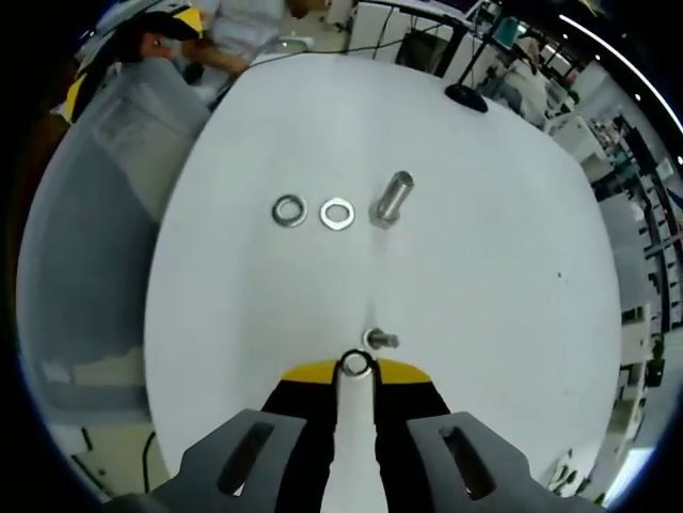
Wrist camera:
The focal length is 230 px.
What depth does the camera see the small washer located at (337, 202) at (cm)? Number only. 23.1
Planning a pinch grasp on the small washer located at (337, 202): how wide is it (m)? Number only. 0.035
